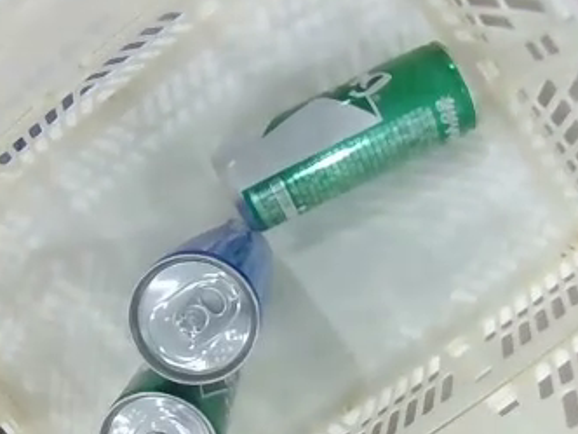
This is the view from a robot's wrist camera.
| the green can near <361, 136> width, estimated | 4.7cm |
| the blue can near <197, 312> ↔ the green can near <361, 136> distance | 12.8cm |
